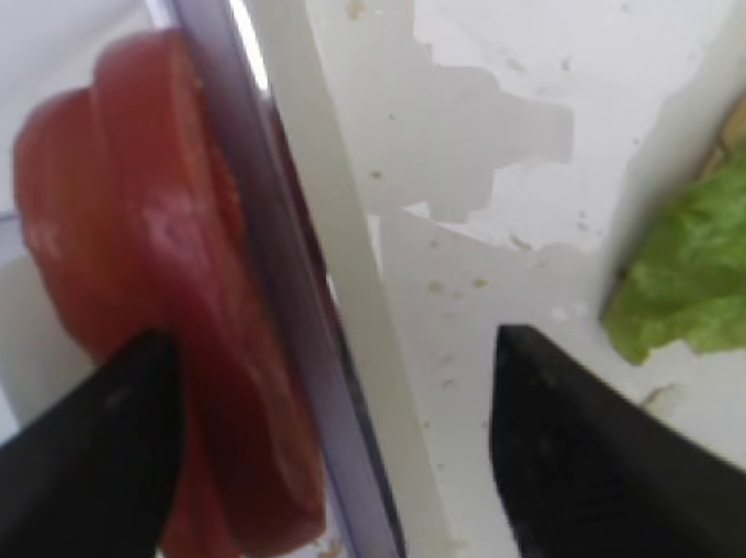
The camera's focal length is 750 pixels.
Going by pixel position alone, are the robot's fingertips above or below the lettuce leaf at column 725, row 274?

The robot's fingertips appear below the lettuce leaf at column 725, row 274 in the photo.

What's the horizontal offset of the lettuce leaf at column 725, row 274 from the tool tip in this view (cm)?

It's 7.7 cm to the right.

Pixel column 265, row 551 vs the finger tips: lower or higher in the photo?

In the photo, pixel column 265, row 551 appears lower than the finger tips.

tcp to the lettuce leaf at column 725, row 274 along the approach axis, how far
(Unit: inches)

1.2 in from the fingertips.

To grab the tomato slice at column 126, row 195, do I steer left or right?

Left.

